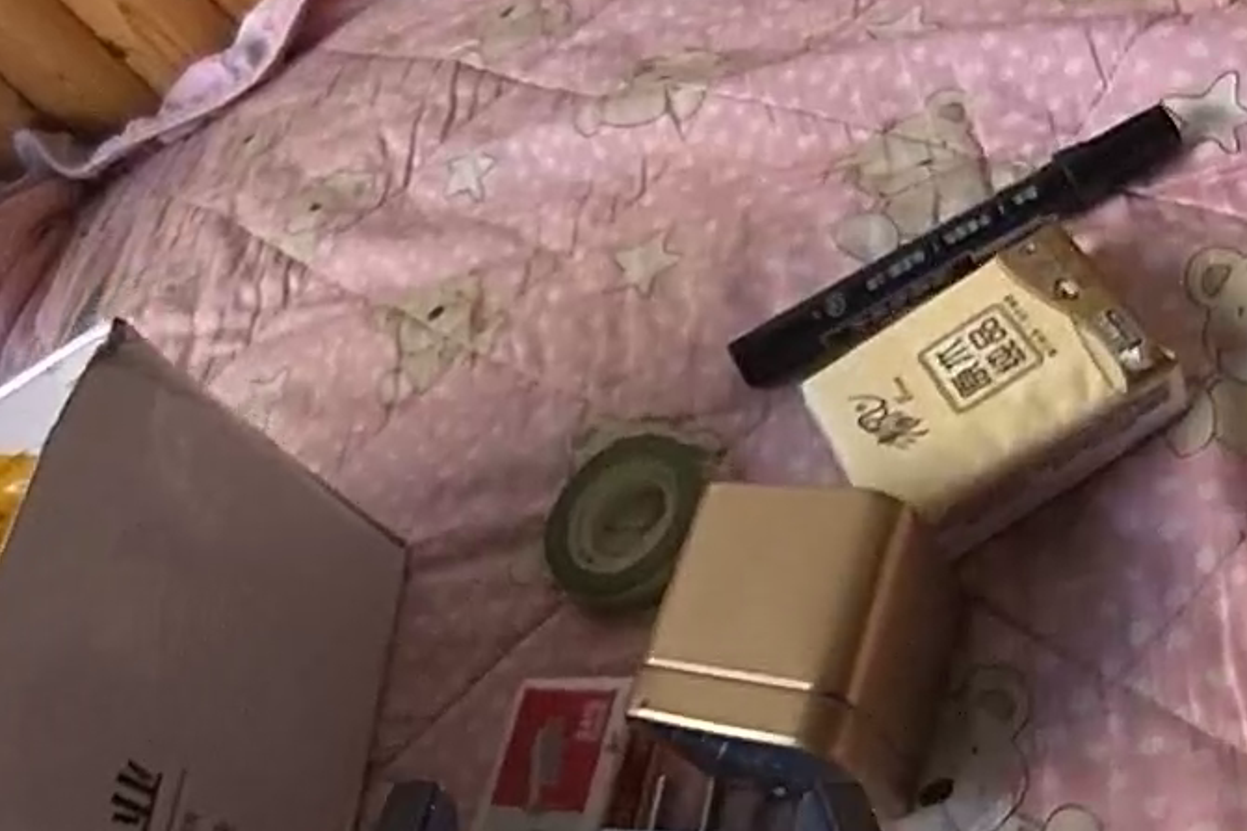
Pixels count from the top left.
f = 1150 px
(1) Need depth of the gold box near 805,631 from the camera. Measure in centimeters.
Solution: 20.3 cm
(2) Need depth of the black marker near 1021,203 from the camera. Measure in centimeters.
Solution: 27.0 cm
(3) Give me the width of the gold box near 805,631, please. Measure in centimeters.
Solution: 5.6 cm
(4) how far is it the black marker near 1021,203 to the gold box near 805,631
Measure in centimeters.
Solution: 13.8 cm
